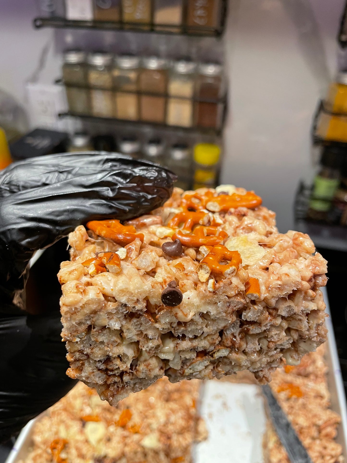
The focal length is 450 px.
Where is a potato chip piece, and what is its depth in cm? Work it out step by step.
Pixel: (246, 249)
Opposite edges: (228, 239), (261, 258)
Size in pixels = √((261 - 228)² + (258 - 239)²) = 38 px
Actual size ≈ 1.3 cm
Depth = focal length · actual size / size in pixels = 450 · 1.3 / 38 = 15.4 cm
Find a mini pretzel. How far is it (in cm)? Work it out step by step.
Pixel: (115, 231)
Opposite edges: (87, 224), (143, 239)
Size in pixels = √((143 - 87)² + (239 - 224)²) = 58 px
Actual size ≈ 2.1 cm
Depth = focal length · actual size / size in pixels = 450 · 2.1 / 58 = 16.3 cm
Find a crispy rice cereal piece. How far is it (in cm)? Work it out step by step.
Pixel: (189, 295)
Opposite edges: (62, 315), (325, 272)
Size in pixels = √((325 - 62)² + (315 - 272)²) = 266 px
Actual size ≈ 8.9 cm
Depth = focal length · actual size / size in pixels = 450 · 8.9 / 266 = 15.1 cm
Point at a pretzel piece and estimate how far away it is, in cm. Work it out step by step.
Pixel: (233, 202)
Opposite edges: (206, 205), (261, 198)
Size in pixels = √((261 - 206)² + (205 - 198)²) = 55 px
Actual size ≈ 2.2 cm
Depth = focal length · actual size / size in pixels = 450 · 2.2 / 55 = 18.0 cm
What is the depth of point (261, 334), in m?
0.158
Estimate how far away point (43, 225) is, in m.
0.177
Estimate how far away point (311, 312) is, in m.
0.157
